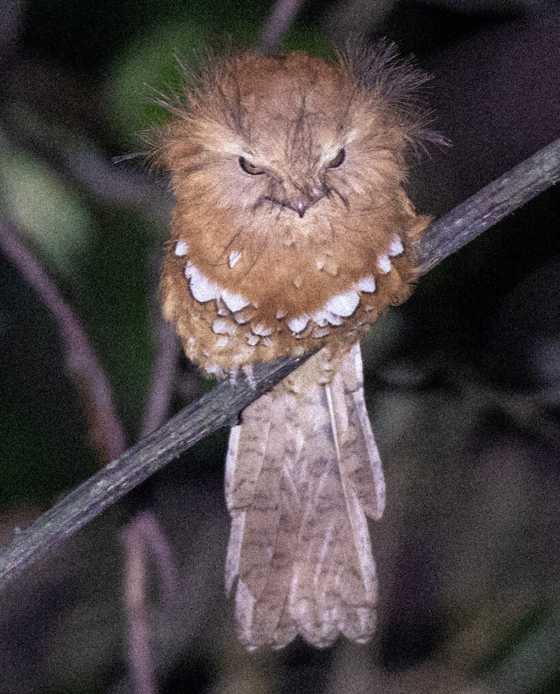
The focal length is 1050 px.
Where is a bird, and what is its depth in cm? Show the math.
Location: (295, 290)
Edges: (291, 52), (312, 644)
Apparent span = √((312 - 291)² + (644 - 52)²) = 592 px
Physical span ≈ 21.5 cm
Depth = focal length × physical span / apparent span = 1050 × 21.5 / 592 = 38.1 cm
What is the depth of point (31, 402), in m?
0.40
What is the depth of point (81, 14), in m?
0.39
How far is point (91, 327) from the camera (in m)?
0.40
